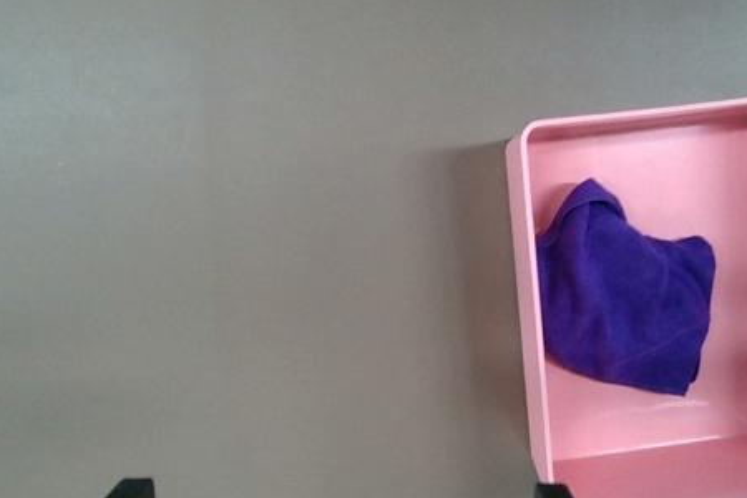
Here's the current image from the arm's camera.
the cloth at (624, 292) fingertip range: 43.6 centimeters
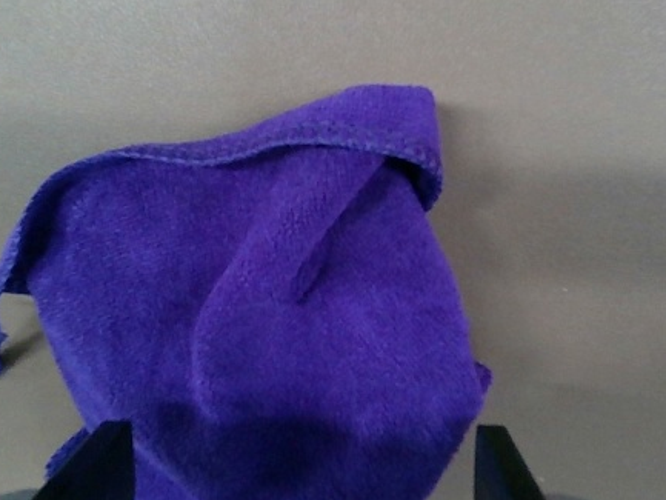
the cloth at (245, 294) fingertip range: 4.7 centimeters
